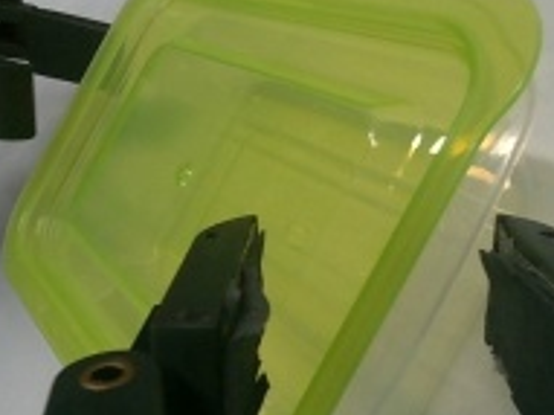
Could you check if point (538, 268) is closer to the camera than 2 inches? nope
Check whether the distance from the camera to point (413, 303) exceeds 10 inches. nope
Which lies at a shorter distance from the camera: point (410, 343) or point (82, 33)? point (410, 343)
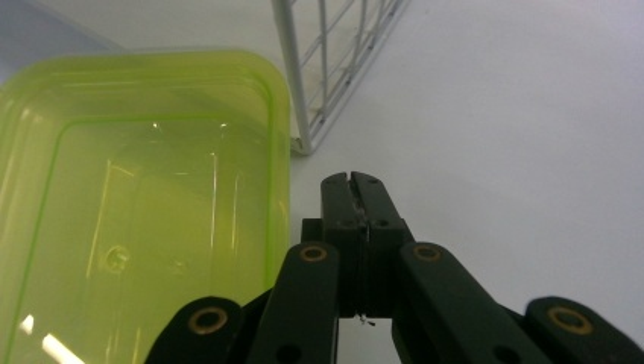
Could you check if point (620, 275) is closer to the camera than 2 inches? nope
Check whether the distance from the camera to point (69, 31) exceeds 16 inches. nope
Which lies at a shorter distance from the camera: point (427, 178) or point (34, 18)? point (427, 178)
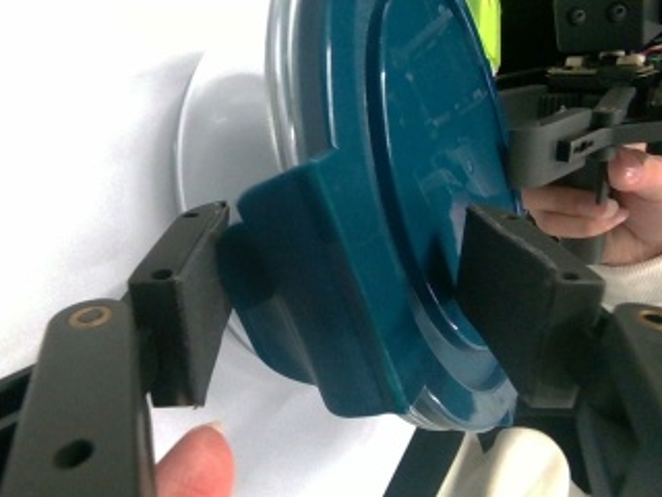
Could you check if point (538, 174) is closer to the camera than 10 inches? yep
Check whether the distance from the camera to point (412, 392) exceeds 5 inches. nope
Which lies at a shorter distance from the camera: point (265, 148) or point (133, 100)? point (133, 100)
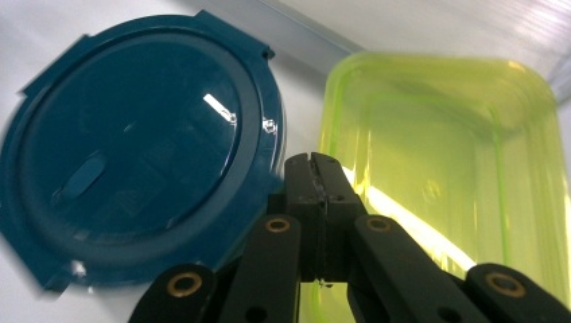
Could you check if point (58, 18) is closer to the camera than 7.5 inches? nope
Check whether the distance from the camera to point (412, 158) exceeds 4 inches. yep
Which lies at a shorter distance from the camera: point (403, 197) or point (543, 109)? point (543, 109)
